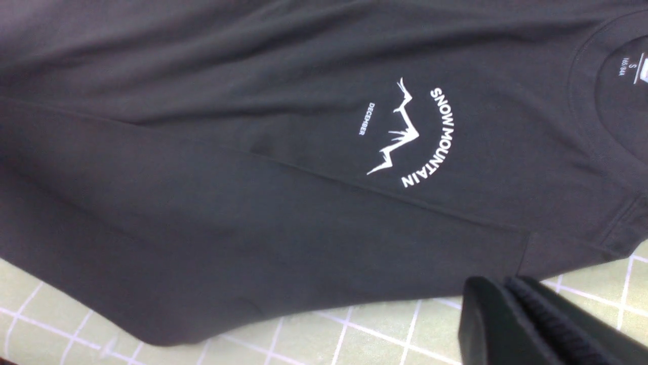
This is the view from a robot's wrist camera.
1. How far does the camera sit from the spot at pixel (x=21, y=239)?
Roughly 39.0 centimetres from the viewpoint.
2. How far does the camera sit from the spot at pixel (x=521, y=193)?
Roughly 37.6 centimetres from the viewpoint.
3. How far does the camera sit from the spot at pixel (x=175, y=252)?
Roughly 38.1 centimetres from the viewpoint.
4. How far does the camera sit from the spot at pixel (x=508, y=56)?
Roughly 40.4 centimetres from the viewpoint.
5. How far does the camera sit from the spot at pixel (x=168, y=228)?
Roughly 38.4 centimetres from the viewpoint.
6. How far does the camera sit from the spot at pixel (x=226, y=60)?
Roughly 41.1 centimetres from the viewpoint.
